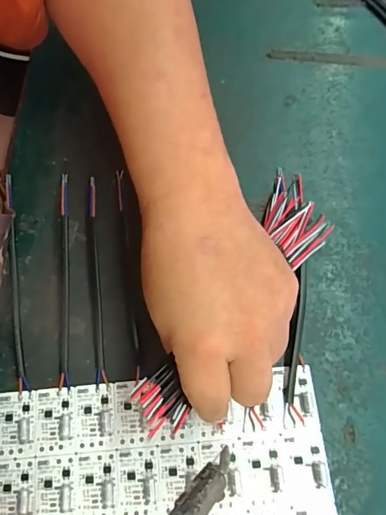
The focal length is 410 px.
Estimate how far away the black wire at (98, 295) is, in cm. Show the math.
Edge pixels: (90, 176), (102, 383)
Real size ≈ 14.2 cm
Size in the image = √((102 − 90)² + (383 − 176)²) = 207 px
Depth = focal length × real size / size in the image = 410 × 14.2 / 207 = 28.1 cm
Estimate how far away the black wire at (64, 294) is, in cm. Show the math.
Edge pixels: (64, 172), (63, 387)
Real size ≈ 14.5 cm
Size in the image = √((64 − 63)² + (387 − 172)²) = 215 px
Depth = focal length × real size / size in the image = 410 × 14.5 / 215 = 27.7 cm
